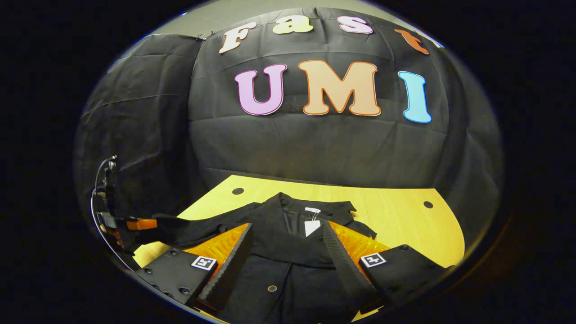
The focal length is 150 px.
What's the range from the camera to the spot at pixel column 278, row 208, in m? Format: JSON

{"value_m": 0.522}

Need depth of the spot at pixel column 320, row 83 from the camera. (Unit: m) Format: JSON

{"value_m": 0.528}

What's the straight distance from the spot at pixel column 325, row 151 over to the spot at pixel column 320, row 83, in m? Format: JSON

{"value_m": 0.373}

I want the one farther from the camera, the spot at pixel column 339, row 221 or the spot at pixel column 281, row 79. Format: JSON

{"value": "spot at pixel column 281, row 79"}

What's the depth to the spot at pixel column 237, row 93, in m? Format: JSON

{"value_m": 0.675}

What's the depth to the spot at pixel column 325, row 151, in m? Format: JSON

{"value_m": 0.689}

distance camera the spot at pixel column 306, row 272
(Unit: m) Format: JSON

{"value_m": 0.269}

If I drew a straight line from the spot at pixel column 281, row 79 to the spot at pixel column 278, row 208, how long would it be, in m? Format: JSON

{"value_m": 0.661}

